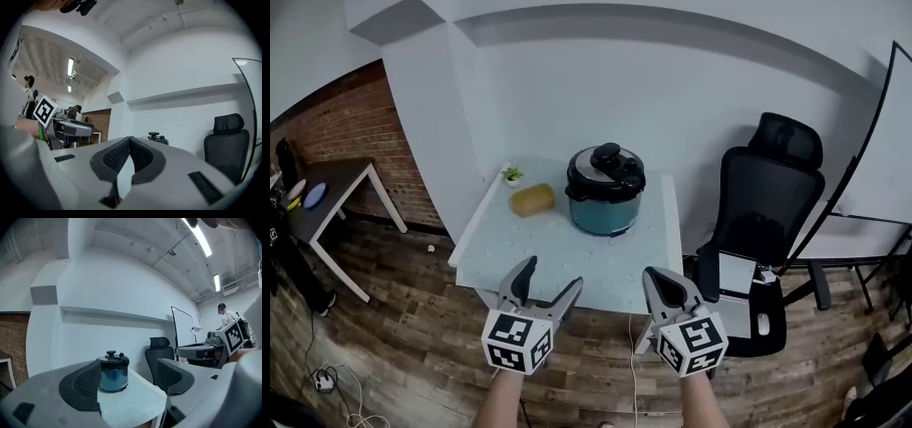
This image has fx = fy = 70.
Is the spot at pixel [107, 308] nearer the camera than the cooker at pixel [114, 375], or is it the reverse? The cooker at pixel [114, 375].
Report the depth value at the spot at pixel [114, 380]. 33.5 cm.
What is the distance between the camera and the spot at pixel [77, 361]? 59.0 cm.
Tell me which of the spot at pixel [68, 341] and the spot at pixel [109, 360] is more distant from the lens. The spot at pixel [68, 341].
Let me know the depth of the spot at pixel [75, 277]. 64.4 cm.
